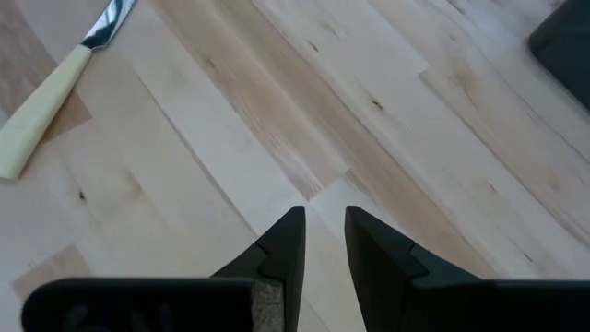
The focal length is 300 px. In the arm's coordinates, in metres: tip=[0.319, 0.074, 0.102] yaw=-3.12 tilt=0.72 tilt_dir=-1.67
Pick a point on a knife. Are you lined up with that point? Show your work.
Knife: at (51, 96)
Going straight down, the gripper lands at: (299, 246)
Error right in the image ≈ -0.182 m
Error up in the image ≈ 0.101 m
Image right, in the arm's axes = (cos(yaw), sin(yaw)) = (cos(-3.12), sin(-3.12)) = (-1.000, -0.022)
Image up, in the arm's axes = (-sin(yaw), cos(yaw)) = (0.022, -1.000)
Move = error right × image right + error up × image up = -0.182 × (-1.000, -0.022) + 0.101 × (0.022, -1.000) = (0.184, -0.097) m
New position = tip + move = (0.319, 0.074) + (0.184, -0.097) = (0.503, -0.023) m
Length of the move = √(0.184² + (-0.097)²) = 0.208 m
Lined up (within 0.02 m)? 0.208 ≥ 0.02, so no
